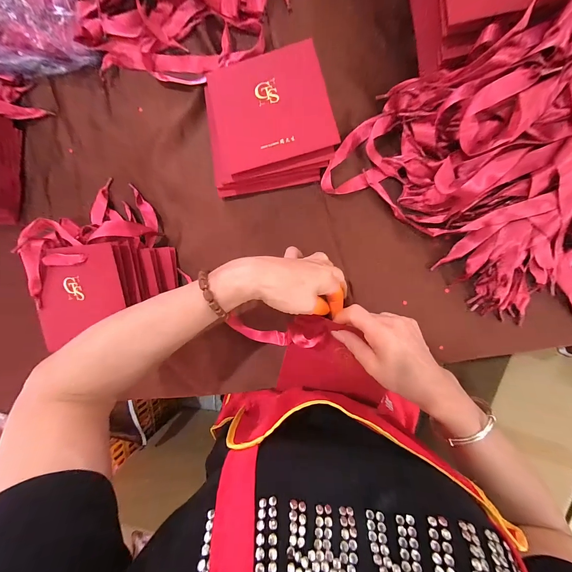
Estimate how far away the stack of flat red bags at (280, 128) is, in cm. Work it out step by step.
Edge pixels: (252, 57), (288, 187)
True size ~ 17.1 cm
Apparent size = sqrt((288 - 252)**2 + (187 - 57)**2) = 135 px
Focal length ~ 260 px
Distance = focal length * true size / apparent size = 260 * 17.1 / 135 = 32.9 cm
